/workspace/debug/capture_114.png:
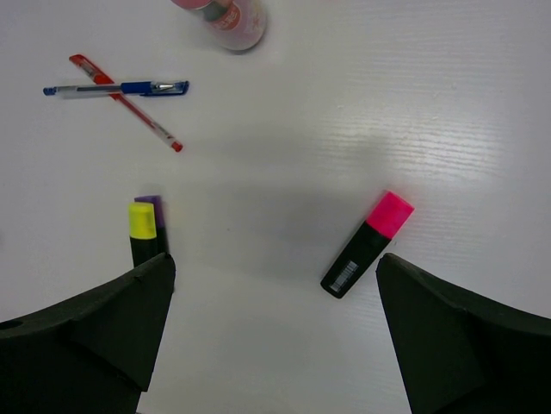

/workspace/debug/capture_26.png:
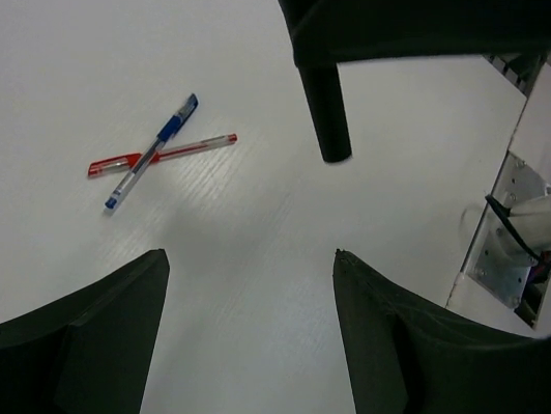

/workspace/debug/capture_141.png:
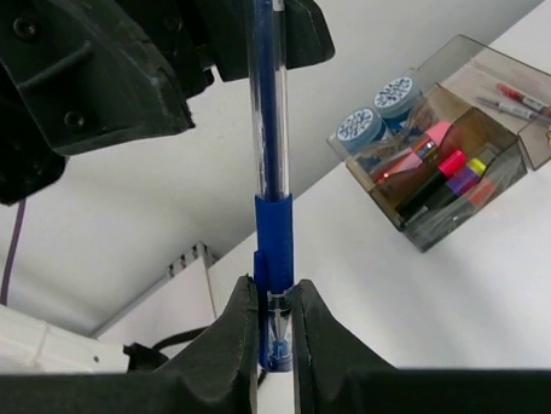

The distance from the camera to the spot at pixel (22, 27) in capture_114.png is 35.3 centimetres.
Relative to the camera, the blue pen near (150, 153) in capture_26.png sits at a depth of 37.8 centimetres.
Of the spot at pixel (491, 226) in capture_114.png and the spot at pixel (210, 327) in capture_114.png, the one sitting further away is the spot at pixel (210, 327) in capture_114.png.
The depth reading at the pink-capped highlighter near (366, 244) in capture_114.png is 28.7 centimetres.
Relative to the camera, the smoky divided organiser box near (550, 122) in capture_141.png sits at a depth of 49.6 centimetres.
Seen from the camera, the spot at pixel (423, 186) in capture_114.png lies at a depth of 28.2 centimetres.
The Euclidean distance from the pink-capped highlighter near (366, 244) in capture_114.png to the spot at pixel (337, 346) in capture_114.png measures 11.0 centimetres.
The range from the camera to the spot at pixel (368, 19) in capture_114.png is 27.2 centimetres.
